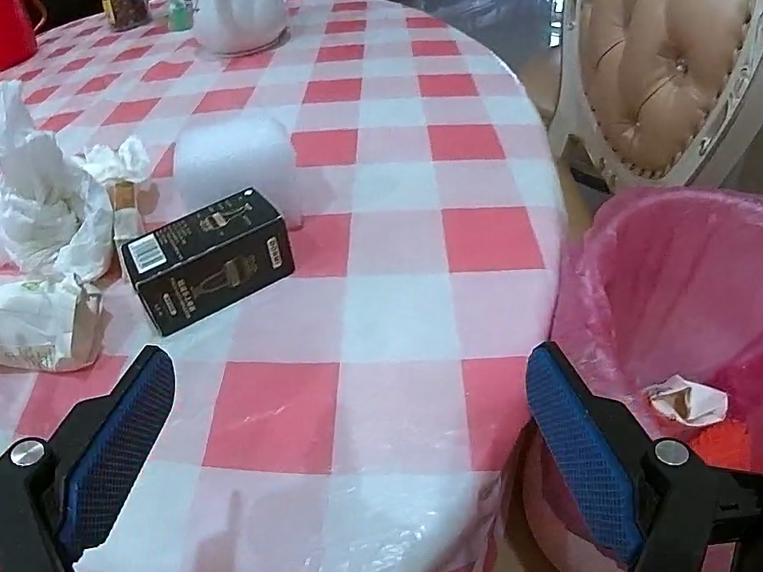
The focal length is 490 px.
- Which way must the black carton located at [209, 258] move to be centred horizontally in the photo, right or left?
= right
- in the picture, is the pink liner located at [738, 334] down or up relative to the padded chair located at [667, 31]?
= down
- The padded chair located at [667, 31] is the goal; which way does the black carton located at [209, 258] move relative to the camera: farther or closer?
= farther
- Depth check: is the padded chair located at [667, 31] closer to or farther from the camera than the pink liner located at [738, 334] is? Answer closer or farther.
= farther
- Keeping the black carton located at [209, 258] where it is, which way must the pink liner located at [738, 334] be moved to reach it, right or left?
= left
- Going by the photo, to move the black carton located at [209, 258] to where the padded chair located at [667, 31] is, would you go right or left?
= right
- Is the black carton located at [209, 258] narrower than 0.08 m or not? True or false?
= true
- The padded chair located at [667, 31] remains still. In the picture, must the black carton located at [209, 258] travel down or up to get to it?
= up
